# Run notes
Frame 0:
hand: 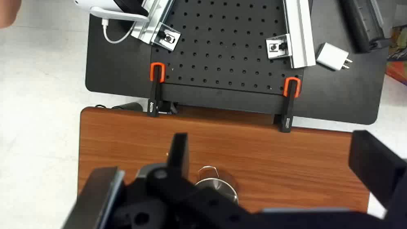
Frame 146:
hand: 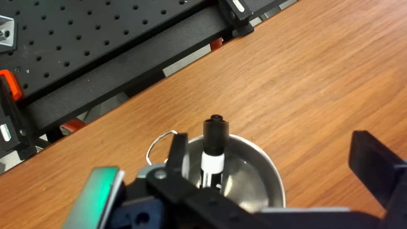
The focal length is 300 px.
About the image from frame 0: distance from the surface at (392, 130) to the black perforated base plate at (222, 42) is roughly 1060 millimeters
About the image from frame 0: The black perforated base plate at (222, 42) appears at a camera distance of 585 millimeters.
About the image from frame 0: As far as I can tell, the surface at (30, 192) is 1468 millimeters from the camera.
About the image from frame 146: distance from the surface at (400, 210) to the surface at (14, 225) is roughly 320 millimeters
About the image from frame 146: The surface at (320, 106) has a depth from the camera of 297 millimeters.
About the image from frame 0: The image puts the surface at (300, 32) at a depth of 544 millimeters.
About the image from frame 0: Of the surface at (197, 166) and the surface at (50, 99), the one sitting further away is the surface at (50, 99).
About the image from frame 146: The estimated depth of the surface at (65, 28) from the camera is 362 millimeters.
